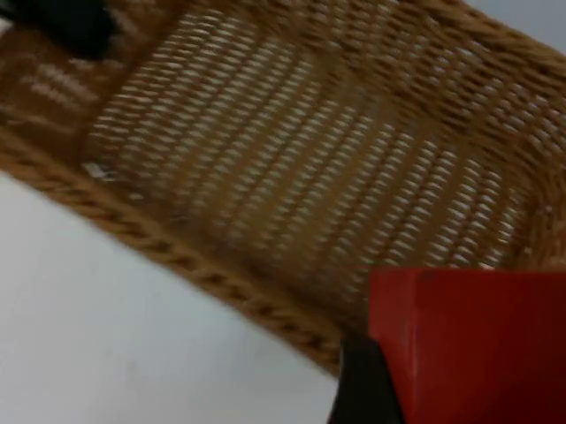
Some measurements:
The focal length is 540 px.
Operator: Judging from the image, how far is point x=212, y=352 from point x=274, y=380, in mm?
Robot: 55 mm
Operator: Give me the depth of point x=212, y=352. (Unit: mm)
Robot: 444 mm
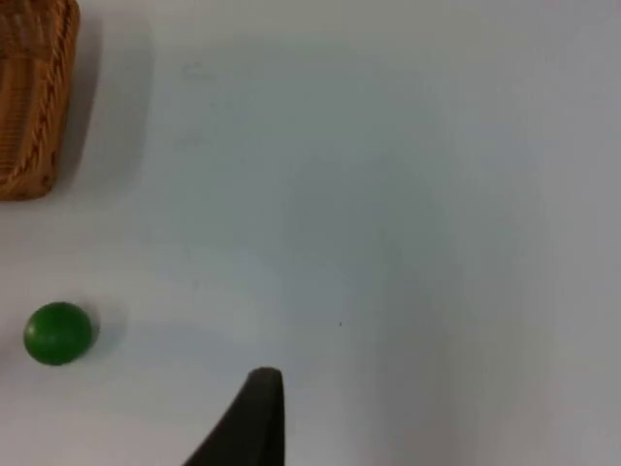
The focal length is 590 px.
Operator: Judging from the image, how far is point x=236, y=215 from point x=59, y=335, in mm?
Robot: 153 mm
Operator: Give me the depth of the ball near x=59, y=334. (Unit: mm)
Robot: 402 mm
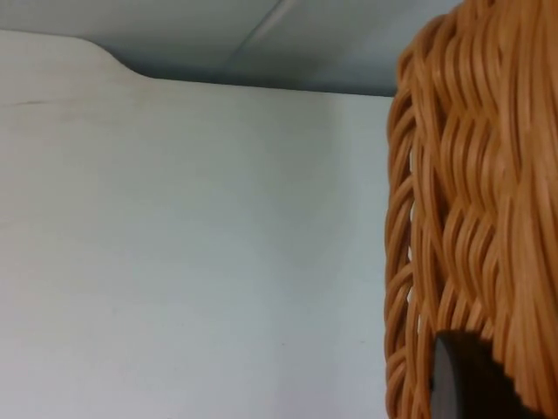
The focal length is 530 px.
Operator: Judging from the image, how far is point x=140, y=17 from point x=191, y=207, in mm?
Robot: 166 mm
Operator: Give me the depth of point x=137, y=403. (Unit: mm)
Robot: 409 mm
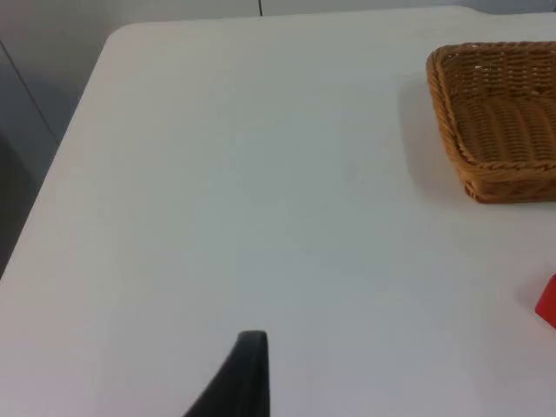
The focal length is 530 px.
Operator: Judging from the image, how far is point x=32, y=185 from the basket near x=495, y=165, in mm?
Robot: 896 mm
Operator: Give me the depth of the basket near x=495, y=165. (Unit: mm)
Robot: 470 mm
